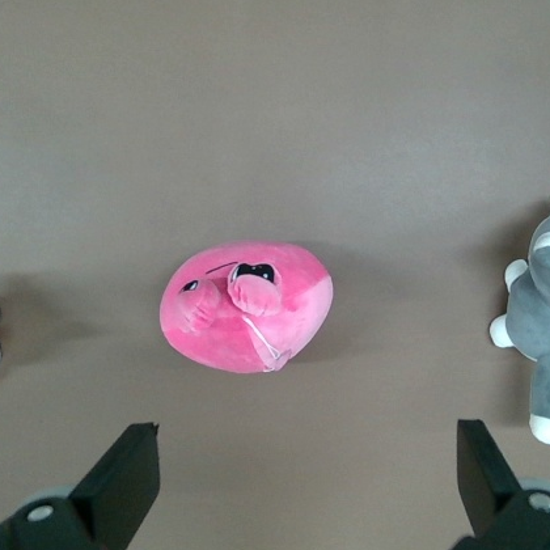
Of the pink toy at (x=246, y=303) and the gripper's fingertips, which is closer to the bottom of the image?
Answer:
the gripper's fingertips
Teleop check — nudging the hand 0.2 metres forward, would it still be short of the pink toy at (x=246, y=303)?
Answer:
yes
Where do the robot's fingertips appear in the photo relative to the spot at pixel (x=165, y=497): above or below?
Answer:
above
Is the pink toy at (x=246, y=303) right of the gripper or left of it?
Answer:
left
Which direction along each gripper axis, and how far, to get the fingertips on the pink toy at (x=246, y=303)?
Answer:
0.072 metres left, then 0.026 metres down, then 0.295 metres forward
